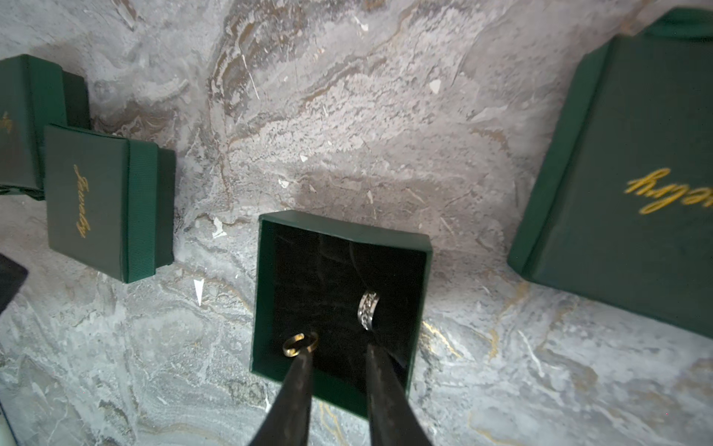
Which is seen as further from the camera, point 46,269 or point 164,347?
point 46,269

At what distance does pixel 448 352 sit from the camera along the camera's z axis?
13.4 cm

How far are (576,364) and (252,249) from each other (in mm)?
184

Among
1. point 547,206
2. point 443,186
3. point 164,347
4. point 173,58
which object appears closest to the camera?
point 547,206

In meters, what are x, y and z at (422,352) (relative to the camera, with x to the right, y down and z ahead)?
(0.045, 0.069, 0.139)

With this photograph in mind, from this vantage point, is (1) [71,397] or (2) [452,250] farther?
(1) [71,397]

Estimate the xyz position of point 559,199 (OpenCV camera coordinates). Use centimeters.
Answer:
(8.4, -0.7, 9.6)

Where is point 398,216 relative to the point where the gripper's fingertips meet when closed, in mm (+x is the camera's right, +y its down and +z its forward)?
(30, -52, 40)

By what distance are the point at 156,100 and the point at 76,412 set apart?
319 millimetres

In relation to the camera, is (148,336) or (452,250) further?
(148,336)

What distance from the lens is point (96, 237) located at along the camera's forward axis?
0.540 feet

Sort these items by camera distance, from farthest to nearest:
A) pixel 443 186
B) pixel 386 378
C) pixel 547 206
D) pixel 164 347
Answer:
1. pixel 164 347
2. pixel 443 186
3. pixel 547 206
4. pixel 386 378

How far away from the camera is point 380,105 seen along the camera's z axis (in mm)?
132

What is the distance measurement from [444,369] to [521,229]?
80 millimetres

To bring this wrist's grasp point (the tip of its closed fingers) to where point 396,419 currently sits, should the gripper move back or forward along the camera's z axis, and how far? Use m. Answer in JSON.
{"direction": "back", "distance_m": 0.033}

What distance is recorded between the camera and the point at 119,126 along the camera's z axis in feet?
0.65

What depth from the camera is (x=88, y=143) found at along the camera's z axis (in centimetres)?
15.6

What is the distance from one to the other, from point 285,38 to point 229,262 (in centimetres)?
13.8

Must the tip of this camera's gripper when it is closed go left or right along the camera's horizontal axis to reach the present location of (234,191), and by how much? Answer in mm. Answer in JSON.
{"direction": "left", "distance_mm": 73}

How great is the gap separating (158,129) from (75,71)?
0.339 ft

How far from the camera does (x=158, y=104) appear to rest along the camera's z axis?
0.18m

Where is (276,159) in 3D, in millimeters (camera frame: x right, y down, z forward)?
(-41, -35, 156)

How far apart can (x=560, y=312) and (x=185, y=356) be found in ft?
0.82

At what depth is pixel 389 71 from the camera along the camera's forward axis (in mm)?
129

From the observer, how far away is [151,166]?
0.532 feet

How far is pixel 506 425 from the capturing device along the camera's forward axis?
0.13 meters

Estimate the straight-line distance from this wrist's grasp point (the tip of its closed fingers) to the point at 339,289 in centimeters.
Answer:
4.9
